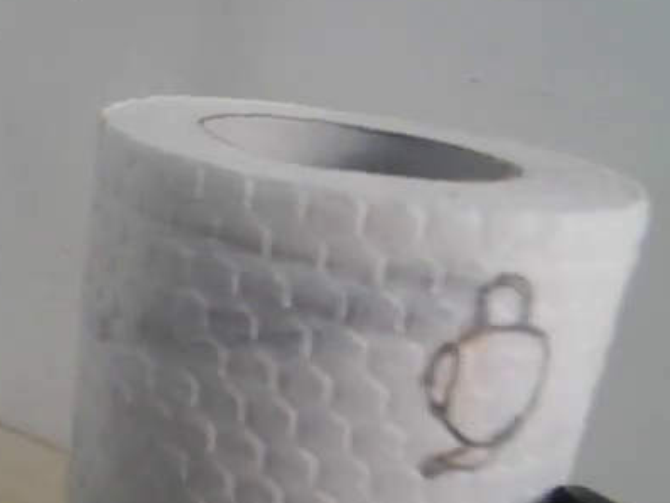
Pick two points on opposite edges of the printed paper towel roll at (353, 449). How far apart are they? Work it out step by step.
Physical size ≈ 7.2 cm
Edge pixels: (76, 422), (568, 471)
Size in pixels = √((568 - 76)² + (471 - 422)²) = 494 px
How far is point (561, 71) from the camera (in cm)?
31.1
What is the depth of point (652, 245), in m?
0.31
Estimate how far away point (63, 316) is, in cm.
47.4
